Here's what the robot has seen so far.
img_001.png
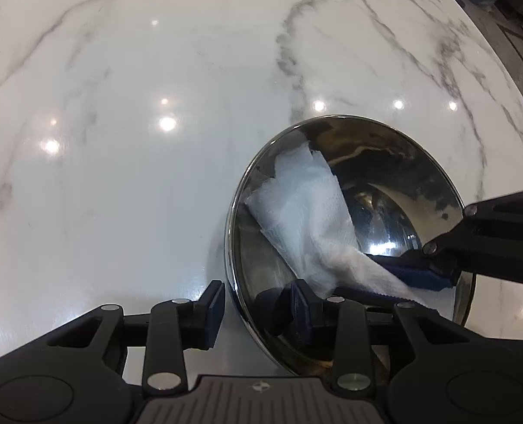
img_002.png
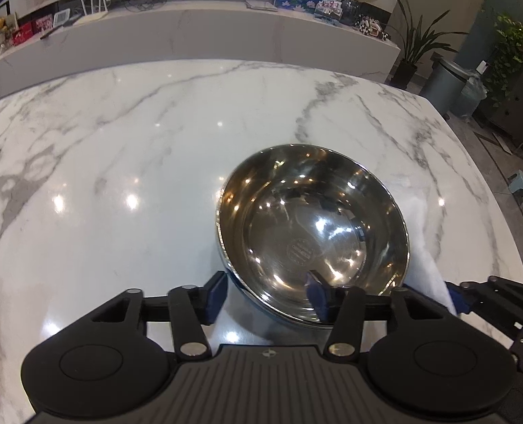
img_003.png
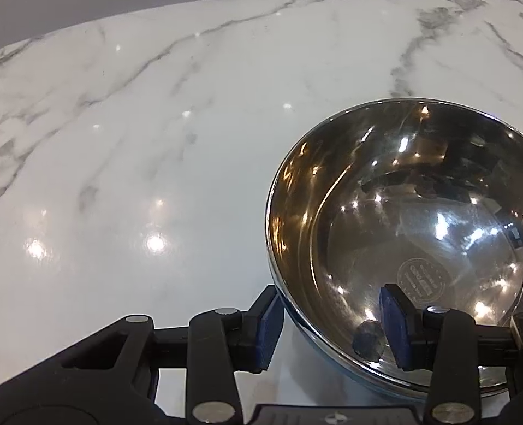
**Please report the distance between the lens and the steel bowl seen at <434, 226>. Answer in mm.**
approx. 167 mm

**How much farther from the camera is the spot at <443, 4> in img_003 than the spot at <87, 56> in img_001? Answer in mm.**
174 mm

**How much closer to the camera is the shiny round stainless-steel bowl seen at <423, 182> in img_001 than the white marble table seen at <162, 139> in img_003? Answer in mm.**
117 mm

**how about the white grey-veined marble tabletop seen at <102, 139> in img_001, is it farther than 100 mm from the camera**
yes

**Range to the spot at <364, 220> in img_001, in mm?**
approx. 170 mm

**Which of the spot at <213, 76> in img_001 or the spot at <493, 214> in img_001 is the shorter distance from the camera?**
the spot at <493, 214> in img_001

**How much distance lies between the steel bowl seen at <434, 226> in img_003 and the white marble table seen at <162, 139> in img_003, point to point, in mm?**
approx. 190 mm

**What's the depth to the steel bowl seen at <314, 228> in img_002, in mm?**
approx. 179 mm

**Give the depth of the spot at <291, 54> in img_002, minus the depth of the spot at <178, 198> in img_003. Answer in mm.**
941 mm

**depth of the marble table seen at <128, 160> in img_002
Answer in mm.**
approx. 236 mm

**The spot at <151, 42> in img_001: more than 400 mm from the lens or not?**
no

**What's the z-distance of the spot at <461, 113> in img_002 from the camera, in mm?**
approx. 1459 mm

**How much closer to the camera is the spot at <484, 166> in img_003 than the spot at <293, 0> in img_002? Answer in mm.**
887 mm

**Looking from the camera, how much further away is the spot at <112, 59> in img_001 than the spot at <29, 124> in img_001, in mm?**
approx. 30 mm

